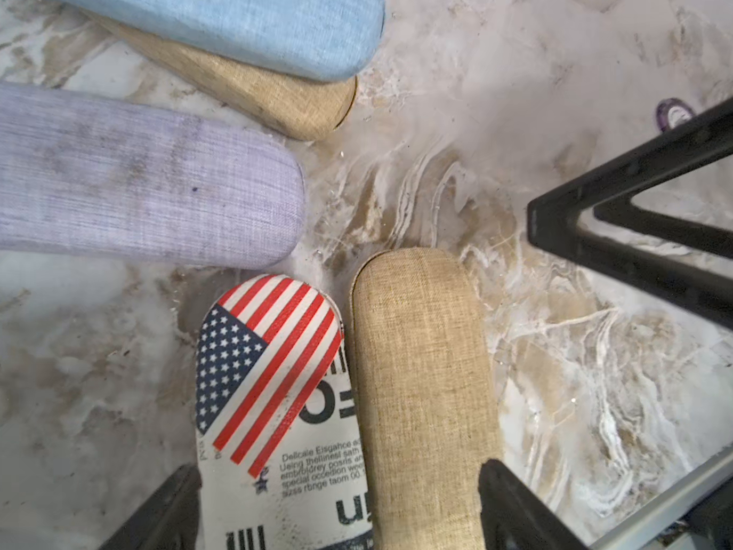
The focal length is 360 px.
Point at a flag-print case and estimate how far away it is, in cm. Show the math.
Pixel: (281, 462)
Opposite edges: (197, 444), (357, 425)
Span in pixels = √((357 − 197)² + (444 − 425)²) = 161 px
Physical span ≈ 5.9 cm
Depth = focal length × physical span ÷ span in pixels = 360 × 5.9 ÷ 161 = 13.2 cm
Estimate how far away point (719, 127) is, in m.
0.084
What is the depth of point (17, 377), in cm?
14.4
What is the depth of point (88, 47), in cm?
17.8
